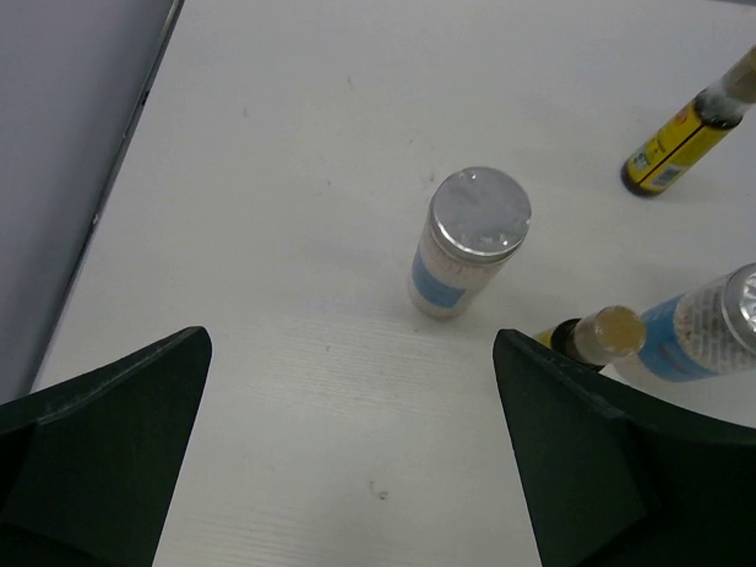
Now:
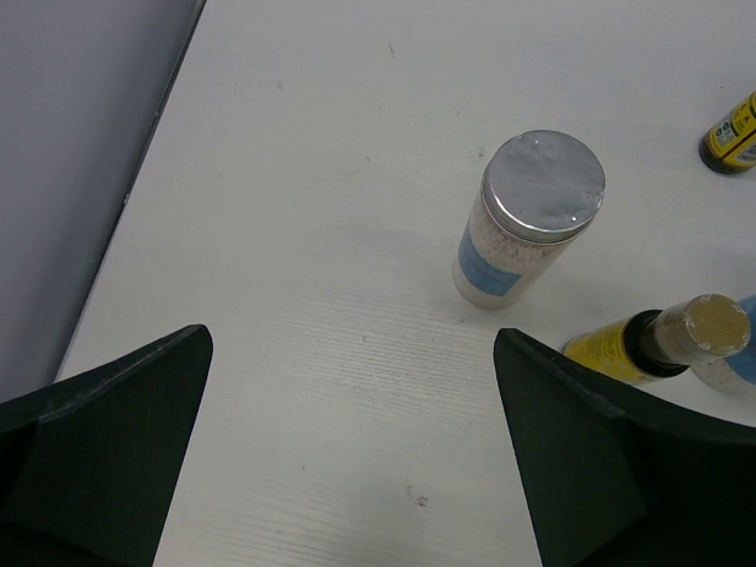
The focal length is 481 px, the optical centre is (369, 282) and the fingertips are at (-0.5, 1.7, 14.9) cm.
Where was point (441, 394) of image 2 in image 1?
[399, 398]
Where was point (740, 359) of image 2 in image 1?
[651, 358]
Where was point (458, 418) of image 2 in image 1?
[414, 419]
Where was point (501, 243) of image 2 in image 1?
[447, 262]
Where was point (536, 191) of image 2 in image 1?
[473, 219]
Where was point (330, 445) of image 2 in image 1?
[297, 447]
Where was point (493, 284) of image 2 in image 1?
[442, 298]
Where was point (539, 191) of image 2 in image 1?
[476, 219]
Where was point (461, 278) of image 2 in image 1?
[414, 292]
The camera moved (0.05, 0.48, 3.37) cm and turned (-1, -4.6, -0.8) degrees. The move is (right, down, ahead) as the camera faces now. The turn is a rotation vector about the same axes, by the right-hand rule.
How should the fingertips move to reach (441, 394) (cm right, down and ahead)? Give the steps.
Match in image 1: (399, 398)
Lens distortion: small
Without the rotation = (399, 398) rotated by (1, 4.6, 0.8) degrees = (436, 391)
Shift in x = 436 − 441 = -5 px, too small to triangulate
Depth ≈ 34.4 cm
Right of the camera = (x − centre x) × depth / focal length = (441 − 369) × 34.4 / 481 = 5.1 cm
Down from the camera = (y − centre y) × depth / focal length = (394 − 282) × 34.4 / 481 = 8.0 cm
From the fingertips = (right, down, depth) − fingertips = (5.1, 8.0, 34.4) − (-0.5, 1.7, 14.9) = (5.6, 6.3, 19.5) cm
Is that point where the fingertips would close? no
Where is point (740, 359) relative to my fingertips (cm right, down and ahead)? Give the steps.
Match in image 1: (651, 358)
Lens distortion: small, but the shift is too small to rely on once the turn is undone
Depth ≈ 28.5 cm
Right of the camera ≈ 22.4 cm
Down from the camera ≈ 4.6 cm
From the fingertips = (right, down, depth) − fingertips = (22.4, 4.6, 28.5) − (-0.5, 1.7, 14.9) = (22.9, 2.9, 13.6) cm
Is that point where the fingertips would close? no
